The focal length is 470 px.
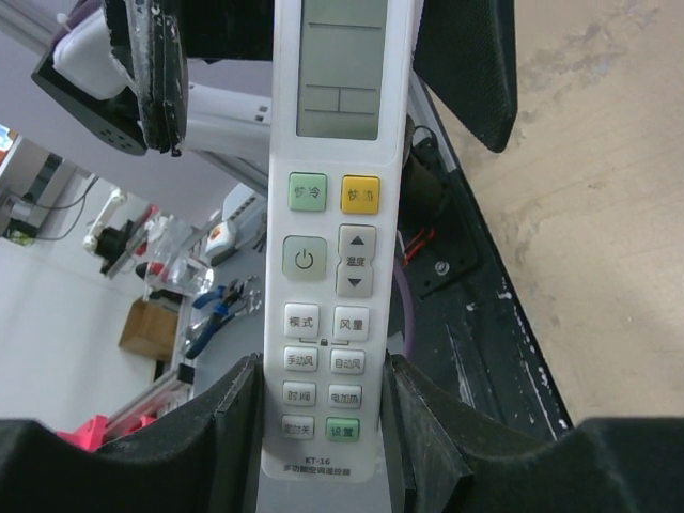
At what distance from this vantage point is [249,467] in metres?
0.116

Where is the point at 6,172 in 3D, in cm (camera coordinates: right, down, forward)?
(-71.8, -18.0, 96.6)

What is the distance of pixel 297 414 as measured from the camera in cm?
13.6

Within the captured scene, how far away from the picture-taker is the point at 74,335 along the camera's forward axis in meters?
2.514

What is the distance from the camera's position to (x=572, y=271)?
14.04 inches

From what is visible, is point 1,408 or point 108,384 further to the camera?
point 108,384

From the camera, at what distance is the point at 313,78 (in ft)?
0.385

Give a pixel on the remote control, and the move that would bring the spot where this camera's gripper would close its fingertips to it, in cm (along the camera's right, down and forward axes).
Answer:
(326,214), offset (0.2, -3.9, -2.4)

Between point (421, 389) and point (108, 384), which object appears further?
point (108, 384)

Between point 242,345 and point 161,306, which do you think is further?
point 161,306

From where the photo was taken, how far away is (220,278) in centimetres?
80.1

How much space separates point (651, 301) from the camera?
1.011ft

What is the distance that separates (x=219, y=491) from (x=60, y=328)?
285.9 cm

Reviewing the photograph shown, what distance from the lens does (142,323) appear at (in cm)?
258.8

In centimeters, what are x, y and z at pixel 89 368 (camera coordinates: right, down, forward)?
(-138.7, 61.2, 248.2)

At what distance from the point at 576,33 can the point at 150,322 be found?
2574 mm

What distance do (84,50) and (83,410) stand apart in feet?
8.164
